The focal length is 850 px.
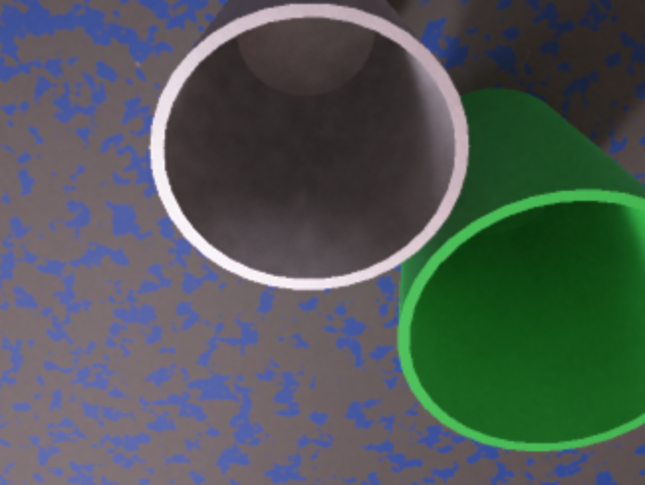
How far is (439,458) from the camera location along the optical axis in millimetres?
388

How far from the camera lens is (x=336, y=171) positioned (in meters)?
0.251

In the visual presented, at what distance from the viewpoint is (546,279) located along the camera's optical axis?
296 millimetres

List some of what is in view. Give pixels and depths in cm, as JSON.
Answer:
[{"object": "cup", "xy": [308, 130], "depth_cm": 27.1}]

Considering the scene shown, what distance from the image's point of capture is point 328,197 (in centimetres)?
24.2

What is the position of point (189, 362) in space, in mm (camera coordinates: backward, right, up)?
(-355, -55, -50)

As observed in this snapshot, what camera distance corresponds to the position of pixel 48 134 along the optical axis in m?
0.298

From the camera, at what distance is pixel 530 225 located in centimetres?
31.6

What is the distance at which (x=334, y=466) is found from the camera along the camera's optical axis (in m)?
0.389

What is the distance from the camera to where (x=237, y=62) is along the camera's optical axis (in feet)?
0.898
